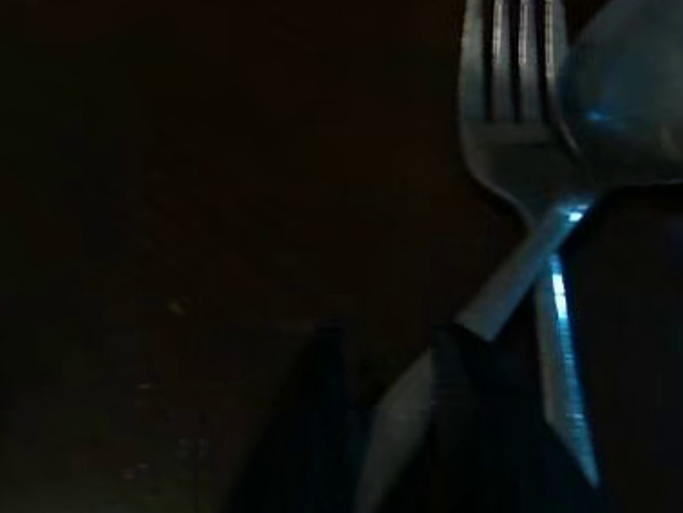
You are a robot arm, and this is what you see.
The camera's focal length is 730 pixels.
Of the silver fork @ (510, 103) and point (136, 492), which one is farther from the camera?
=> the silver fork @ (510, 103)
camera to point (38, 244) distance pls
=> 4.9 in
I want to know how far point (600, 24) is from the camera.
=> 5.3 in
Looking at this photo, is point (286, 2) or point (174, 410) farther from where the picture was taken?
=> point (286, 2)
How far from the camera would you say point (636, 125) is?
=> 4.7 in
